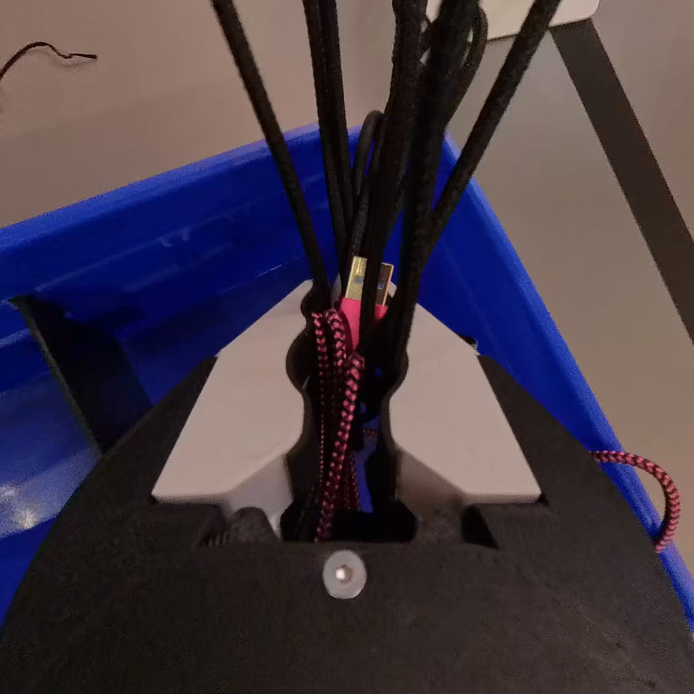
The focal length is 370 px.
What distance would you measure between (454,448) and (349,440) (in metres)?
0.04

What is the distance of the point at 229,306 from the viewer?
0.648 feet

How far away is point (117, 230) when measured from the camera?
0.341ft

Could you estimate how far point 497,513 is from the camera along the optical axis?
6.3cm

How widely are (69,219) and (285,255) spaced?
0.11 meters

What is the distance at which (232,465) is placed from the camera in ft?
0.23

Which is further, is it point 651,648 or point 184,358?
point 184,358

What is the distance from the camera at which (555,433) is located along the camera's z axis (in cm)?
7.6

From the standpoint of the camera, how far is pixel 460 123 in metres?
0.24

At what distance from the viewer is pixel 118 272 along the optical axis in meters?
0.12

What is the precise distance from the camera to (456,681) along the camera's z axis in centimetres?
4.4

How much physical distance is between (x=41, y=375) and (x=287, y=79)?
0.694 ft

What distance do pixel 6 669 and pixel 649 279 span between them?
0.36 m

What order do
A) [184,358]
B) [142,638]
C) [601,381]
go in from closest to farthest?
1. [142,638]
2. [184,358]
3. [601,381]

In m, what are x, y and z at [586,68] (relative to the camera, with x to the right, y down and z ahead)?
(0.189, -0.221, 0.275)

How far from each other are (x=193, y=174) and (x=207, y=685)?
107mm

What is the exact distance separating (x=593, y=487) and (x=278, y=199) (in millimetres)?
125

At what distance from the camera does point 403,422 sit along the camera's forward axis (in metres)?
0.08

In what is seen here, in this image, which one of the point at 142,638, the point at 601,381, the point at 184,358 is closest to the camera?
the point at 142,638

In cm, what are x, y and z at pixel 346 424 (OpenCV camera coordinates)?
(0.0, 2.1, 10.5)

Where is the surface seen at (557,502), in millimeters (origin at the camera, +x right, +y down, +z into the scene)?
(35, 26, 64)
